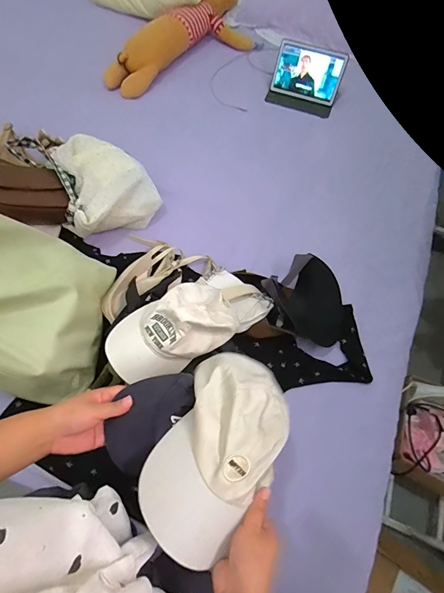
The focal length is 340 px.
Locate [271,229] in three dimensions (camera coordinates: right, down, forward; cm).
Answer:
(15.2, -20.5, 103.7)

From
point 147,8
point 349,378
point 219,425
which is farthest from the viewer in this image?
point 147,8

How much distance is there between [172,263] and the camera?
2.854 ft

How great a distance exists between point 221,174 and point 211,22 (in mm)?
720

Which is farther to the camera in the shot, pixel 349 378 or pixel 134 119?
pixel 134 119

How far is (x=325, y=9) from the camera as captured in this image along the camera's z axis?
1339mm

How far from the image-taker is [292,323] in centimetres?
85.3

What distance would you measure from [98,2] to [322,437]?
182.4 centimetres

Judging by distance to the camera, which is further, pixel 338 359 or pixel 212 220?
pixel 212 220

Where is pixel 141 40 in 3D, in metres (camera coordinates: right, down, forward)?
(-0.282, -0.893, 1.185)

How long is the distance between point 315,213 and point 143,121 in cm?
70.5

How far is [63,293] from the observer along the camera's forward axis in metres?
0.68

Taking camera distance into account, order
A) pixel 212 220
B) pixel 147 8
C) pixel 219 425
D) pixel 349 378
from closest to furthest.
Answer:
pixel 219 425 → pixel 349 378 → pixel 212 220 → pixel 147 8

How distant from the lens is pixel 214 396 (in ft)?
1.41

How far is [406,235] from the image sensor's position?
0.99 metres

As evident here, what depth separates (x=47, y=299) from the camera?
2.181 ft

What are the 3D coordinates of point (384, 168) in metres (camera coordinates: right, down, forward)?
(0.535, -0.421, 1.115)

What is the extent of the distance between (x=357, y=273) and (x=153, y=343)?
62.6 cm

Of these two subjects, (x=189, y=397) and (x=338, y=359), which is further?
(x=338, y=359)

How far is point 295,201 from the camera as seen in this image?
1084 mm

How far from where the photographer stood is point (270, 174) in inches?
43.75

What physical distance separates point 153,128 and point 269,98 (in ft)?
1.45

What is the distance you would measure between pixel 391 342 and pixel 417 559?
604mm
